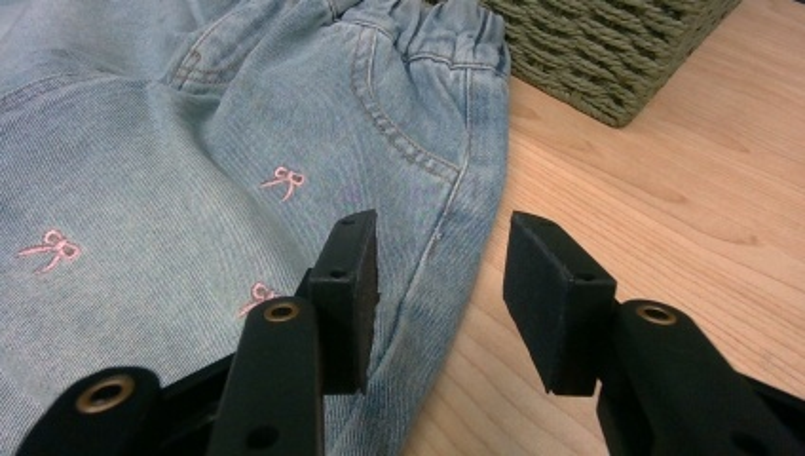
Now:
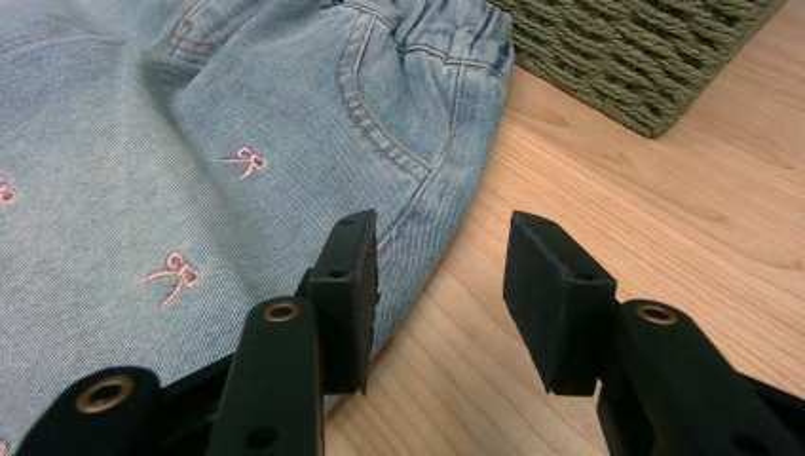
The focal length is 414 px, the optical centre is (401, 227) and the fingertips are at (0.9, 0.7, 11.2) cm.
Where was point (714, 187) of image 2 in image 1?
[676, 171]
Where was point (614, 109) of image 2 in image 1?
[581, 101]
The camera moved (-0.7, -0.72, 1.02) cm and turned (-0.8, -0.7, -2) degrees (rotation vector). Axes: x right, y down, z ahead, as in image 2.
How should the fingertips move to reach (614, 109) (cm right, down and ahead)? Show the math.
Match in image 1: (581, 101)
Lens distortion: small
With the camera's turn undone = (581, 101) rotated by (0.8, 0.7, 2) degrees = (592, 100)
Disparity in x = 592 - 614 = -22 px
Pixels from centre = 592 - 401 = 191 px
Depth = (focal length * move right - pixels from centre * move ahead) / disparity = (414 * (-0.7) - 191 * 1.02) / (-22) = (-289.8 - 194.82) / (-22) = -484.62 / (-22) = 22.0 cm
Right of the camera = (x - centre x) * depth / focal length = (614 - 401) * 22.0 / 414 = 11.3 cm
Down from the camera = (y - centre y) * depth / focal length = (109 - 227) * 22.0 / 414 = -6.3 cm
Offset = (right, down, depth) - fingertips = (11.3, -6.3, 22.0) - (0.9, 0.7, 11.2) = (10.4, -7.0, 10.8) cm
Between the fingers? no
